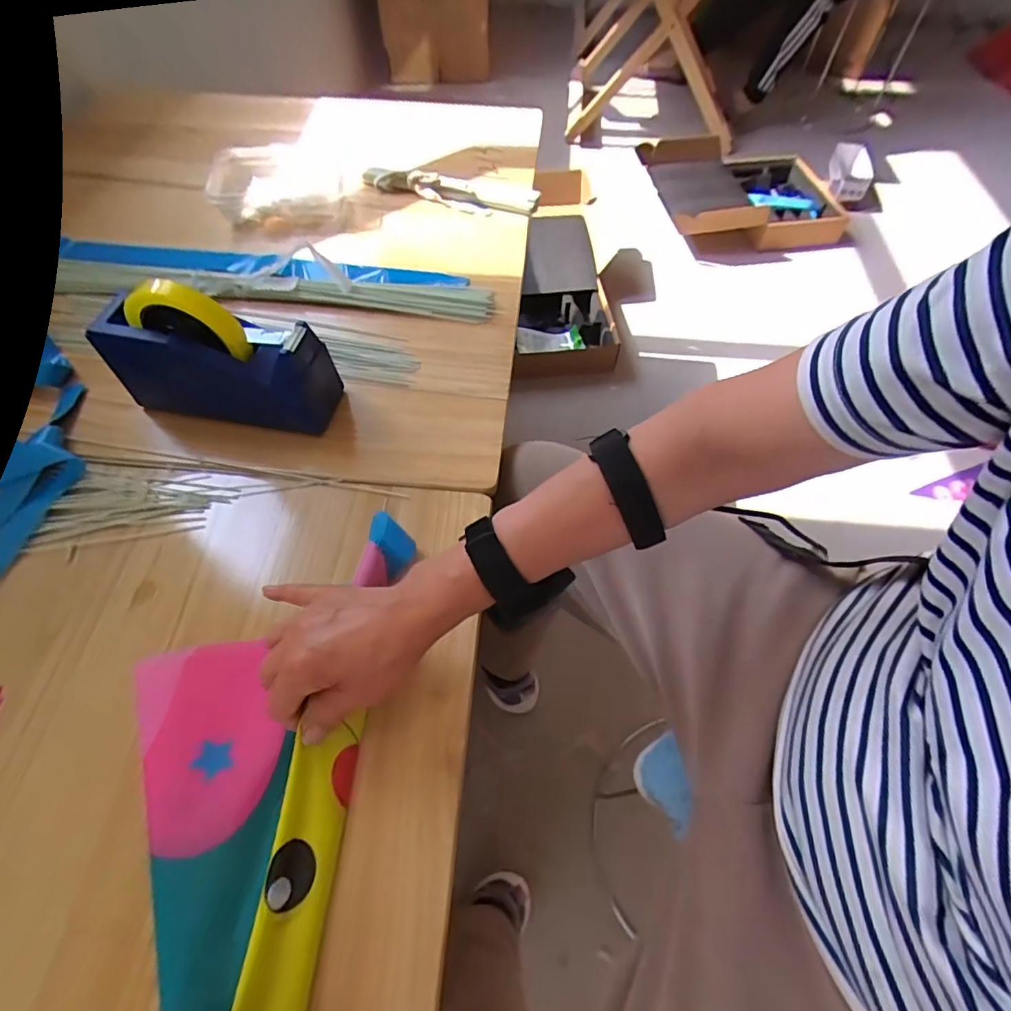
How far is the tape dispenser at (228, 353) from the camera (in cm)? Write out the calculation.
Edge pixels: (90, 324), (340, 404)
True size ≈ 25.0 cm
Size in the image = √((340 − 90)² + (404 − 324)²) = 262 px
Focal length ≈ 530 px
Distance from the camera = focal length × true size ÷ size in the image = 530 × 25.0 ÷ 262 = 50.6 cm
